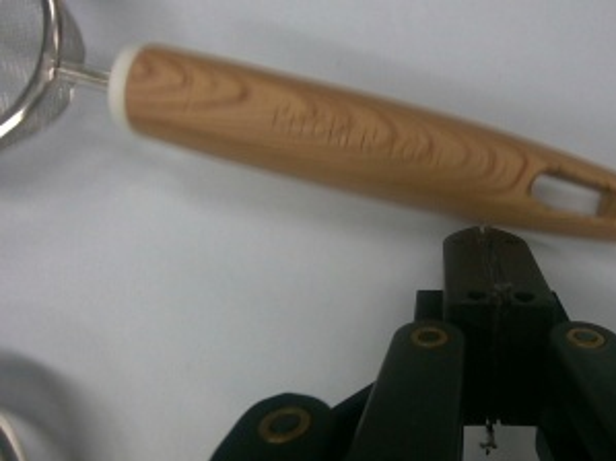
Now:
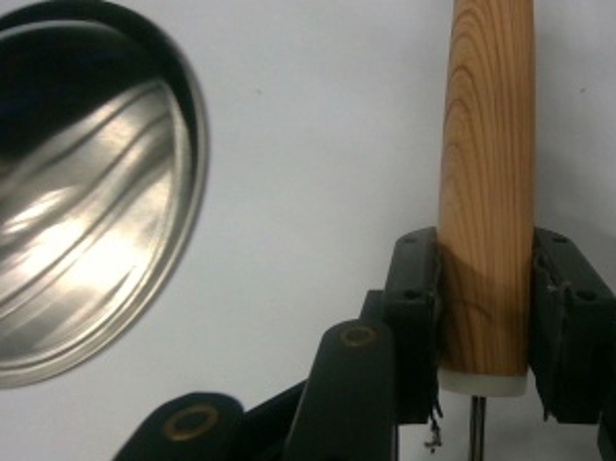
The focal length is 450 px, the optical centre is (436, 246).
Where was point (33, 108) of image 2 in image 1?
out of view
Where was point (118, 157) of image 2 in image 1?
out of view
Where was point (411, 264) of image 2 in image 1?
on the gripper
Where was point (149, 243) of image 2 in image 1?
out of view
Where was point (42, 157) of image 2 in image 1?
out of view
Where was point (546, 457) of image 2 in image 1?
out of view
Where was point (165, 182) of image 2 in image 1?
out of view
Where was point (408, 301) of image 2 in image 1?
on the gripper
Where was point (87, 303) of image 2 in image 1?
out of view
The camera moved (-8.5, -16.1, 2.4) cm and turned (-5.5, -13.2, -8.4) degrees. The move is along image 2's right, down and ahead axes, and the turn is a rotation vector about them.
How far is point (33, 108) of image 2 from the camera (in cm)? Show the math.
Same point in image 1: out of view, so can't triangulate
Depth by eye ~ 16.5 cm
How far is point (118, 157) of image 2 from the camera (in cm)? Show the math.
Same point in image 1: out of view, so can't triangulate
Depth by eye ~ 15.6 cm
